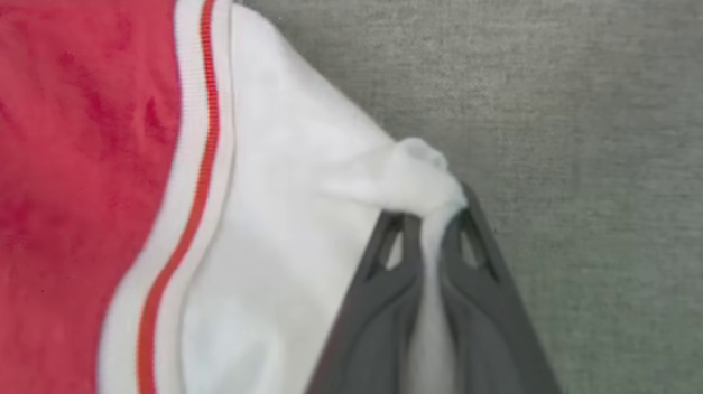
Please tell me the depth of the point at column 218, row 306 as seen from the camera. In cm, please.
12.8 centimeters.
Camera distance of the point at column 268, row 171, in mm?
130 millimeters.
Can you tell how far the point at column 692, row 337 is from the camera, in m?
0.121 meters.
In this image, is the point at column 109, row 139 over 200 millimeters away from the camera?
No.
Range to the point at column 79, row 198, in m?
0.152 meters.
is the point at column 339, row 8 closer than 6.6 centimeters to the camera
No.
